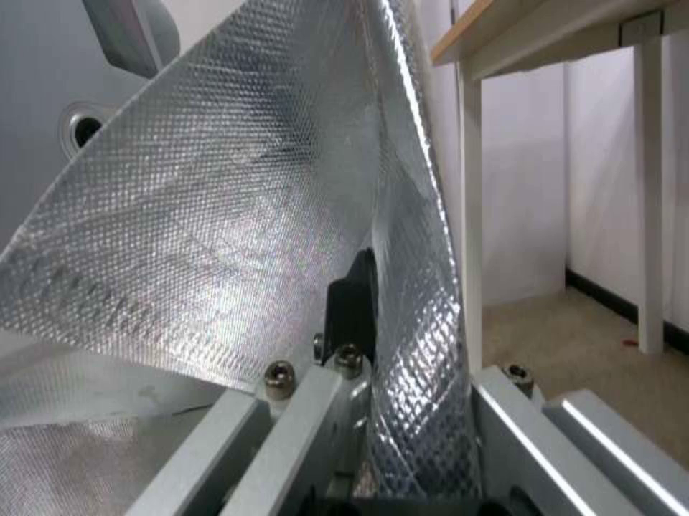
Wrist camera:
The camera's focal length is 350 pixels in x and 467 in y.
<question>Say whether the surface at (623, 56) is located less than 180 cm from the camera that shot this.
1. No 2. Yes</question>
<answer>2. Yes</answer>
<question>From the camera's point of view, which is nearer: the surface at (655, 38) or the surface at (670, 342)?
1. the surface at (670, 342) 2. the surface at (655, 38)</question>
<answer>2. the surface at (655, 38)</answer>
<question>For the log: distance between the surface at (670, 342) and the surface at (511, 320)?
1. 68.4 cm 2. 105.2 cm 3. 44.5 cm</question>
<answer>3. 44.5 cm</answer>
